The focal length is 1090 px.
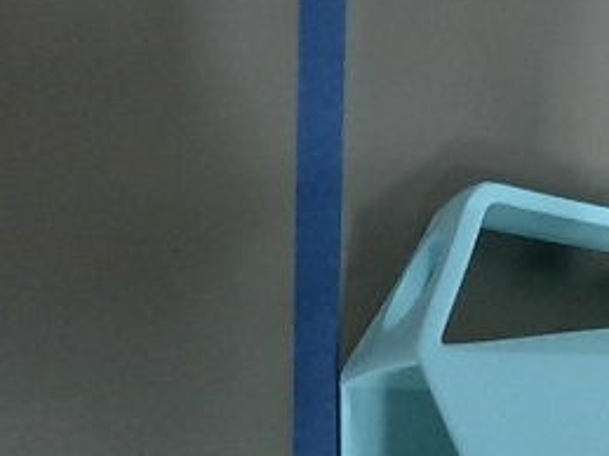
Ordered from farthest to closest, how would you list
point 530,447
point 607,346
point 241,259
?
point 241,259, point 607,346, point 530,447

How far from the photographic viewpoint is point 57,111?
0.701 ft

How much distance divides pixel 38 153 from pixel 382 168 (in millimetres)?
69

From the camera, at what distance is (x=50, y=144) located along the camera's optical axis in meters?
0.21

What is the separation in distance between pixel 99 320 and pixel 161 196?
0.03 metres

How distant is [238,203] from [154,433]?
51 mm

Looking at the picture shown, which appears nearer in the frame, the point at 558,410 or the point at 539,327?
the point at 558,410

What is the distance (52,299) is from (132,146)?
1.31 inches

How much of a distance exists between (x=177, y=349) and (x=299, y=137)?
5.0 cm

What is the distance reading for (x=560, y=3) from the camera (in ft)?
0.78

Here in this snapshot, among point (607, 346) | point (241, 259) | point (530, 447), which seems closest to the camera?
point (530, 447)

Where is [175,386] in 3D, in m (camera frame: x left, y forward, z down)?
(0.026, 0.231, 0.032)

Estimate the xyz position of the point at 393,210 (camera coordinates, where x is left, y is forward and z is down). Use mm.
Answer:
(-19, 237, -4)

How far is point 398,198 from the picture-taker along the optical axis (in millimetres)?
236

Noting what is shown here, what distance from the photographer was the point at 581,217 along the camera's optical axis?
230mm

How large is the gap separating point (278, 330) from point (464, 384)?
0.05m

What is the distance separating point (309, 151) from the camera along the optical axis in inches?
9.00

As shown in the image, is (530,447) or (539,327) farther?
(539,327)

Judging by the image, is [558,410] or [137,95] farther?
[137,95]

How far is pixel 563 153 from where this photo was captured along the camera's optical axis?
0.803ft

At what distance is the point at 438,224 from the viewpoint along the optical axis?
232mm

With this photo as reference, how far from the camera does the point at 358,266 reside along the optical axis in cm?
23.7

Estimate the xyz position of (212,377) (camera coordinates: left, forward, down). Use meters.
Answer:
(0.019, 0.233, 0.031)
